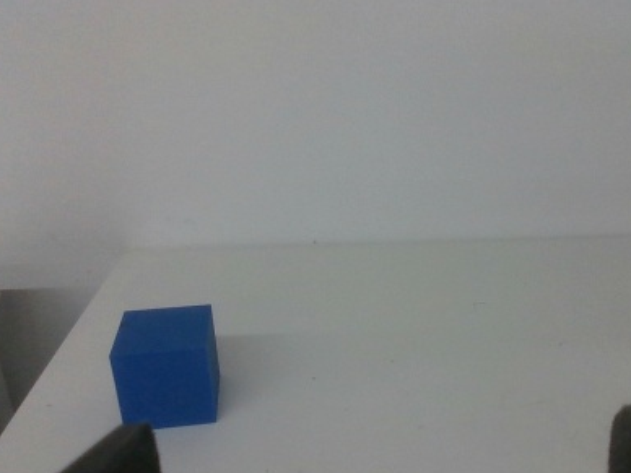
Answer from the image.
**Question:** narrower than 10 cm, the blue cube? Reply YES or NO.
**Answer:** YES

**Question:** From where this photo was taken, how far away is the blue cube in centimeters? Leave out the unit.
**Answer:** 39.6

